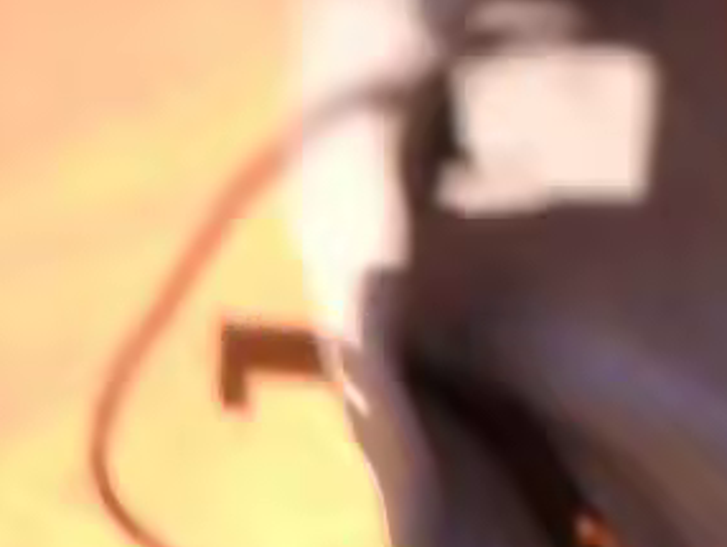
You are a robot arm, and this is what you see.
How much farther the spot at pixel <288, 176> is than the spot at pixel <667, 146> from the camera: 3.5 centimeters.
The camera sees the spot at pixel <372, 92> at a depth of 23.5 centimeters.
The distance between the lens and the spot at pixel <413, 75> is 23.1 centimeters.
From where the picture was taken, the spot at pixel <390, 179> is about 23.0 centimeters away.
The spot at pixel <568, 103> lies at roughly 22.0 centimeters from the camera.
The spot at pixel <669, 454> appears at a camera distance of 19.2 centimeters.
